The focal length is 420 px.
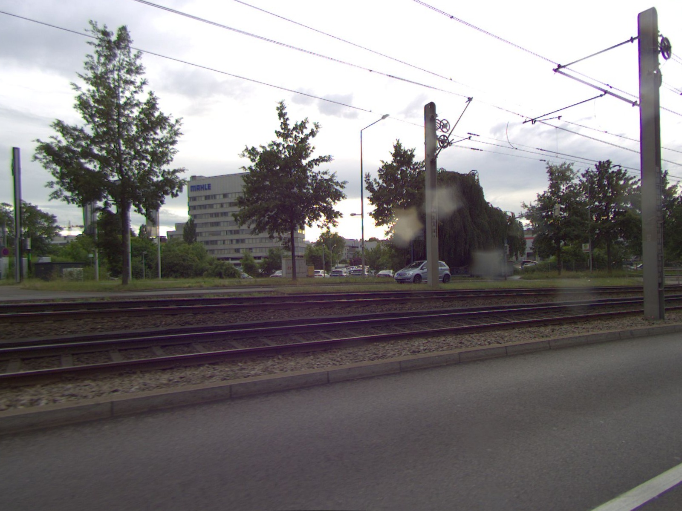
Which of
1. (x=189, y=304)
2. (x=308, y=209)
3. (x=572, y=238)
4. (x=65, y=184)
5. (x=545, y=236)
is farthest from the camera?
(x=572, y=238)

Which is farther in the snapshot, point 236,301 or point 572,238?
point 572,238

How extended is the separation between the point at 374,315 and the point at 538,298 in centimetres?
833

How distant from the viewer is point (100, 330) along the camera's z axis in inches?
288

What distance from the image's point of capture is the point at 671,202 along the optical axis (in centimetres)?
5566

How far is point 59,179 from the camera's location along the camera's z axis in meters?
21.2

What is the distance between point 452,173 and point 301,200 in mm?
17826

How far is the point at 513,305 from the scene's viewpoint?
500 inches

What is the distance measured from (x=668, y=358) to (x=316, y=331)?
589cm

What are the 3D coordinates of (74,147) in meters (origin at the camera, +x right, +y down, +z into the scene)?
(-13.53, -5.23, 20.75)

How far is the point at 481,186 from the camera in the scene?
3939 cm

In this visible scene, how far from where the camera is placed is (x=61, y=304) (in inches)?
359

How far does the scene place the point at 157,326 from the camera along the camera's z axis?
25.5ft

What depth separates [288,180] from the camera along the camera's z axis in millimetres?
27857

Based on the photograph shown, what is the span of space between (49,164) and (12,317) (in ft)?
58.1

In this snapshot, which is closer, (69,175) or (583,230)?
(69,175)

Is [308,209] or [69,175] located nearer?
[69,175]

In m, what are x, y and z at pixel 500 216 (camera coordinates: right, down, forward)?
(14.36, -3.40, 38.55)

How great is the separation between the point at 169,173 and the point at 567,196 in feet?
124

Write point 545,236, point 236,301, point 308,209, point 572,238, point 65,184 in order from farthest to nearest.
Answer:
point 572,238 → point 545,236 → point 308,209 → point 65,184 → point 236,301

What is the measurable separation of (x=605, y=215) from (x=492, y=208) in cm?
1689

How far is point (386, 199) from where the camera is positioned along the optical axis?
108ft

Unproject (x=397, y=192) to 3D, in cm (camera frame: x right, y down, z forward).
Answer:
(434, -465, 3262)
